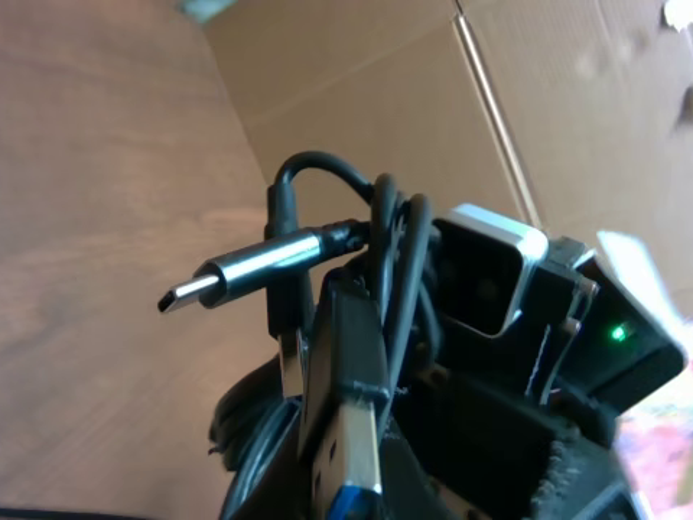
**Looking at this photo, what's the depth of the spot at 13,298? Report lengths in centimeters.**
roughly 41.2 cm

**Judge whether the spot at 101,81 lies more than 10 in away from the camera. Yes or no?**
yes

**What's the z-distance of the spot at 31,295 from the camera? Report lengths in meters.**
roughly 0.426 m

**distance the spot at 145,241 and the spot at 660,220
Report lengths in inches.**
roughly 30.1 in

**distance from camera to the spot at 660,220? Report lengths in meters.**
roughly 0.733 m

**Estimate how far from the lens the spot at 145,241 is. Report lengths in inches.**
roughly 22.7 in

